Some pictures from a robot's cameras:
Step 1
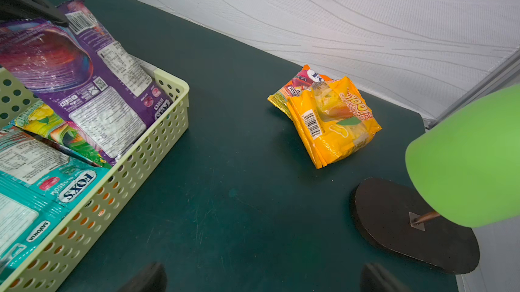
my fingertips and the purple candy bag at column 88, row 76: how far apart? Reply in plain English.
28.2 cm from the fingertips.

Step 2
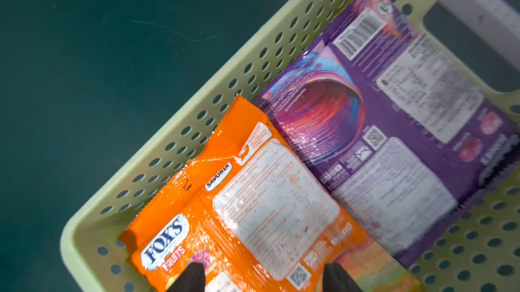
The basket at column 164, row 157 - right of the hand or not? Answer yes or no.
No.

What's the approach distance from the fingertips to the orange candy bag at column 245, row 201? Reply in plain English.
The orange candy bag at column 245, row 201: 4.7 cm.

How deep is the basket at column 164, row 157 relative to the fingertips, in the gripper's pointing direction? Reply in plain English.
6.2 cm or so.

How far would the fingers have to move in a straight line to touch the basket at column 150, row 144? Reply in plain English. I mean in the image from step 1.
The basket at column 150, row 144 is 25.3 cm away.

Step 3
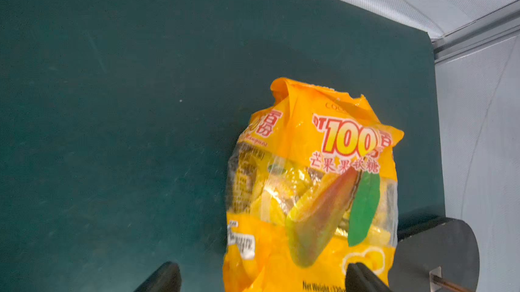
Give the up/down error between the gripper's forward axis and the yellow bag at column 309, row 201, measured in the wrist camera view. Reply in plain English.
I'd say 0.6 cm up.

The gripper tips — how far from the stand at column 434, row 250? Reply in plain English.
Estimated at 27.5 cm.

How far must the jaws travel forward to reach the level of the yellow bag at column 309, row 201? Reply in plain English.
Estimated 4.4 cm.

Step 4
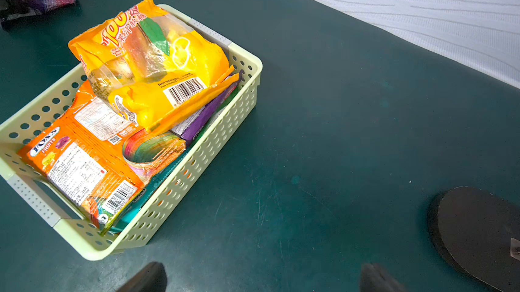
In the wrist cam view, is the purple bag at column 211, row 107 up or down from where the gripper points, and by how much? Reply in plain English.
Move 2.1 cm up.

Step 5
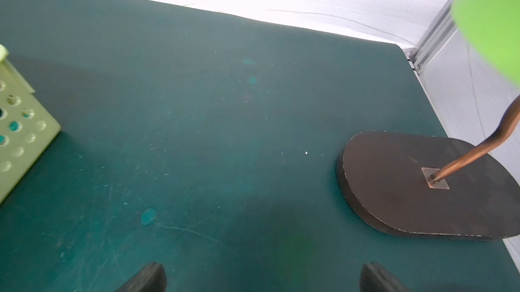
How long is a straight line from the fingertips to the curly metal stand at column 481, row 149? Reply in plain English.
23.3 cm from the fingertips.

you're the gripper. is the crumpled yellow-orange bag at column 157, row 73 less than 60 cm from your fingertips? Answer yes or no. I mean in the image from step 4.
Yes.

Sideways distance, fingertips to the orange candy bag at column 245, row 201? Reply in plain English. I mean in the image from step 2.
It's 1.0 cm left.

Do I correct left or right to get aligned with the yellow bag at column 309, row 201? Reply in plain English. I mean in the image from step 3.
Hmm, right.

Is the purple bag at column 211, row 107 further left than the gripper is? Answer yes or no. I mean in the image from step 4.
Yes.

